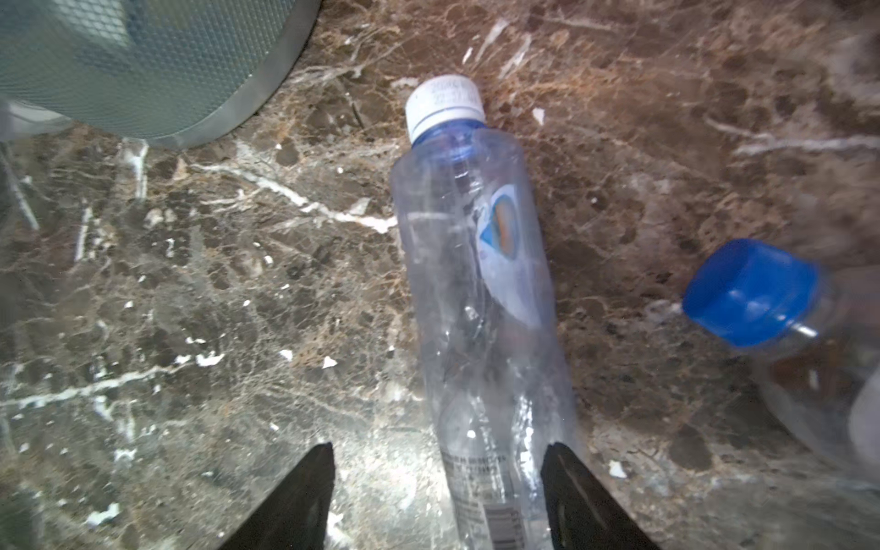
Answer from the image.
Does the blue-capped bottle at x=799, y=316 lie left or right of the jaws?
Right.

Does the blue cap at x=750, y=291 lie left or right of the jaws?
Right.

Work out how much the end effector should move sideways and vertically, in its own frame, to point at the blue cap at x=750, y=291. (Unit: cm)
Right 9.4 cm and up 4.5 cm.

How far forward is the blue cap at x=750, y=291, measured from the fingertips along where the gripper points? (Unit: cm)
1.8 cm.

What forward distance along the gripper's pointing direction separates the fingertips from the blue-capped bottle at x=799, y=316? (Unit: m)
0.011 m.

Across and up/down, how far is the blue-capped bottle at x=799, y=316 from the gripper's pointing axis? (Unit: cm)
Right 10.3 cm and up 4.2 cm.

